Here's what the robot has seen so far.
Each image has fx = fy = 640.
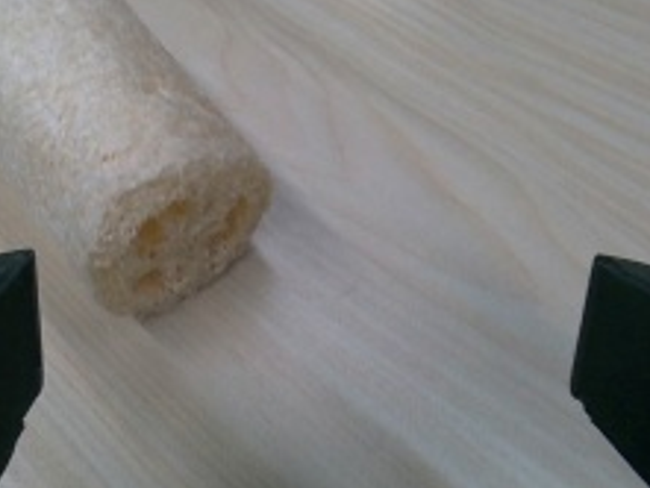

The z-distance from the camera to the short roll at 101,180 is 116 millimetres.
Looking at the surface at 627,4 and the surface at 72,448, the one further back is the surface at 627,4.
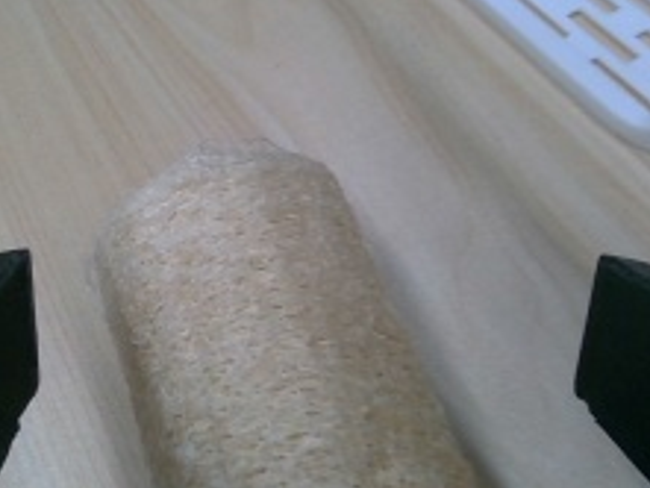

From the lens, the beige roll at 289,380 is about 91 millimetres away.
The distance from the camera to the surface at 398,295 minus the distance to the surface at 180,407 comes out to 57 millimetres.
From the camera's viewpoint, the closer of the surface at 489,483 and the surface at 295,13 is the surface at 489,483.
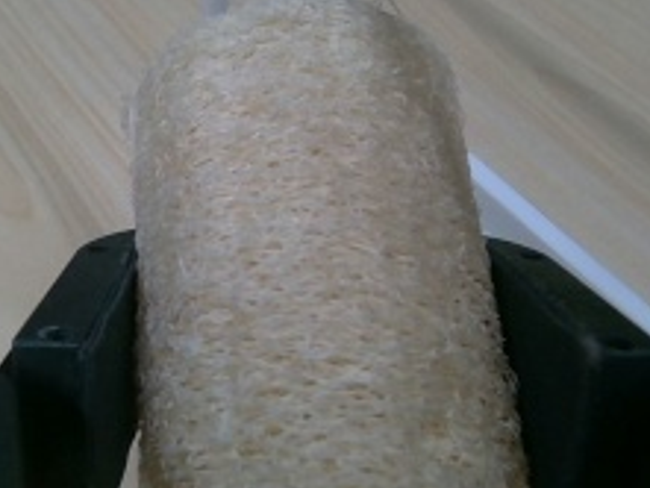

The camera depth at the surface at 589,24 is 240 millimetres.
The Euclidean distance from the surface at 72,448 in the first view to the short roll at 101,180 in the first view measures 61 millimetres.
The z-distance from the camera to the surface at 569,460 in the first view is 143 millimetres.
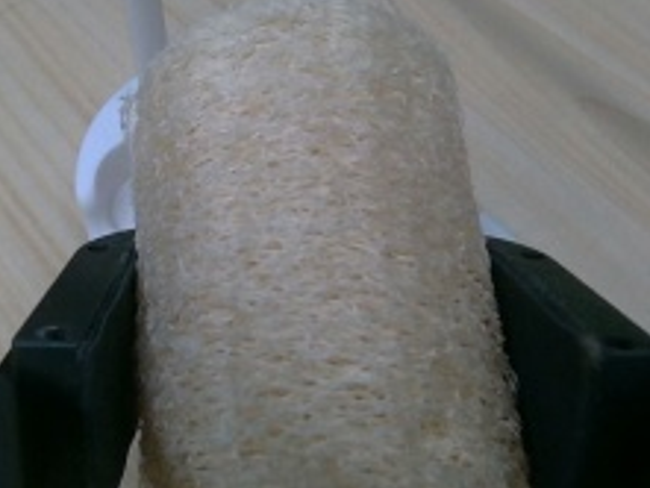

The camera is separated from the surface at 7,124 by 150 millimetres.
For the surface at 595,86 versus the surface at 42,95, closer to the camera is the surface at 42,95.
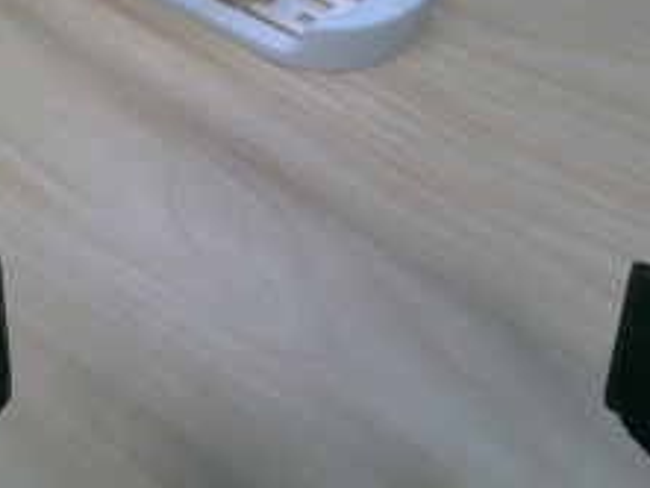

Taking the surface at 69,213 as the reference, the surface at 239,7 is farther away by 42 millimetres.
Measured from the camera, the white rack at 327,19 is 180 millimetres away.
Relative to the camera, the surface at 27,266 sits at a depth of 147 millimetres.
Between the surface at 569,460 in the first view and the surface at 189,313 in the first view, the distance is 89 millimetres.
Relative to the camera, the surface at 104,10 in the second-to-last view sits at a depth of 170 millimetres.
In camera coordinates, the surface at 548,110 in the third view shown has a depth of 218 millimetres.
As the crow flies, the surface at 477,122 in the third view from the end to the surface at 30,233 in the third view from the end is 143 millimetres.
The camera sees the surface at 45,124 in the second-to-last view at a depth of 152 millimetres.
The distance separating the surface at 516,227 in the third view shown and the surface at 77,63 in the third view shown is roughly 147 millimetres.
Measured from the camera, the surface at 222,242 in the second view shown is 99 millimetres away.
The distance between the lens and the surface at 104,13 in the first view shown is 139 millimetres.
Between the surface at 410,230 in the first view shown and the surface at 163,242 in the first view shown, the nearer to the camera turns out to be the surface at 163,242 in the first view shown.
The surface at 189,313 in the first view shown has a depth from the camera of 152 millimetres.
